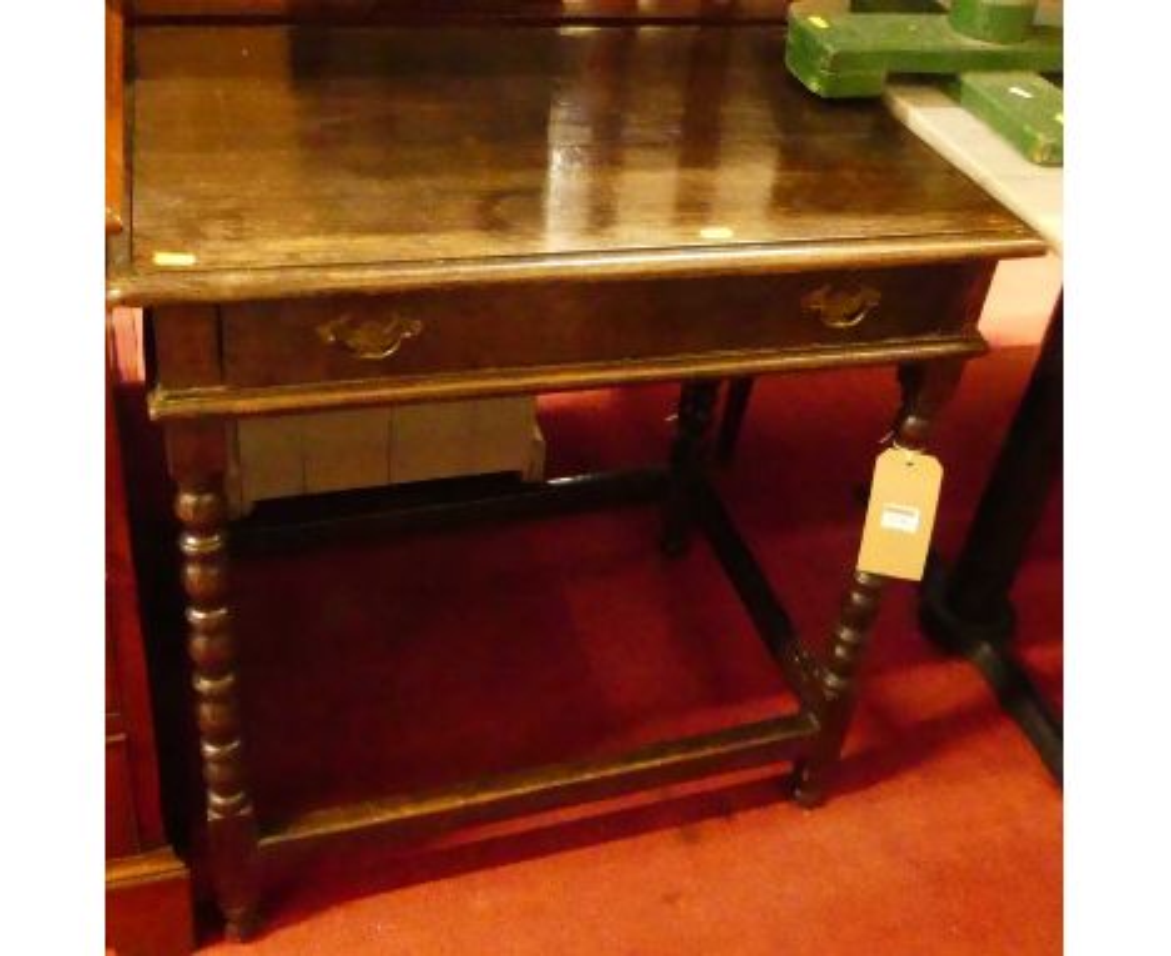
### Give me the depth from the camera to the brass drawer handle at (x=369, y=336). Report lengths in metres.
1.56 metres

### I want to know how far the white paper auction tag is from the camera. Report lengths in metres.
1.80 metres

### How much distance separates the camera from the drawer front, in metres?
1.62 metres

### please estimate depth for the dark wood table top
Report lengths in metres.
1.67 metres

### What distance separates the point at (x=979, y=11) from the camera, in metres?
1.83 metres

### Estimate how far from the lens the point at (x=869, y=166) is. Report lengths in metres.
1.74 metres

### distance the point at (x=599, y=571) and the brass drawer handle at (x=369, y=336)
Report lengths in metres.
0.95 metres

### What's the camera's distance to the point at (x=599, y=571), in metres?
2.46 metres

